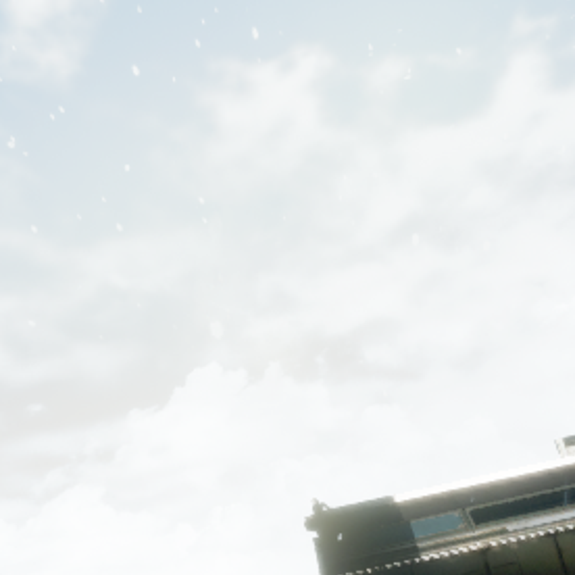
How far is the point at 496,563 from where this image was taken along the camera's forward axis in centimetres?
1434

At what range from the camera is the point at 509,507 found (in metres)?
19.9

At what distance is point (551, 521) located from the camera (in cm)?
1492

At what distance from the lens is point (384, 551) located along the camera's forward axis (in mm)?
15290
